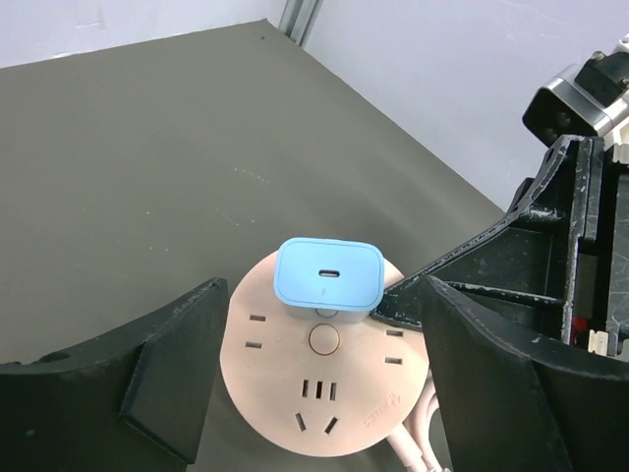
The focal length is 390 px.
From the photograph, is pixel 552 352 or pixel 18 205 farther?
pixel 18 205

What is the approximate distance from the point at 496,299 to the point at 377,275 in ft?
0.197

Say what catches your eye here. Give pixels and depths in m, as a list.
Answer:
- round pink socket (325, 393): 0.163 m
- light blue plug (327, 275): 0.152 m

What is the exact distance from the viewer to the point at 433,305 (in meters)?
0.128

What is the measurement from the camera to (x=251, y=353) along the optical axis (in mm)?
167

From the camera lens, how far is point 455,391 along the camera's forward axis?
4.22 inches

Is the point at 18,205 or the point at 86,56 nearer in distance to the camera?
the point at 18,205

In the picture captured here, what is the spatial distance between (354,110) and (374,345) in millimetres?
303

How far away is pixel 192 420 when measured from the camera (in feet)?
0.359

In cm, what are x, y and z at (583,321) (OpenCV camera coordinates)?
(10.8, 3.4, 15.5)

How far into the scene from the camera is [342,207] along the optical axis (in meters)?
0.312

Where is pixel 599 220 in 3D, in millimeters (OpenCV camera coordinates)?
(118, -7, 160)

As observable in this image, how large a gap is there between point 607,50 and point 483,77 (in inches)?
4.23

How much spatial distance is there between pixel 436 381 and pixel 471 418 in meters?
0.029

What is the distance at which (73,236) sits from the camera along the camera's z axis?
20.8cm

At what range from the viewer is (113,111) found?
272 mm

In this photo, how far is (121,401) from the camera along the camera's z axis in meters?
0.072

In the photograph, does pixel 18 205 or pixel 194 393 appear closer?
pixel 194 393
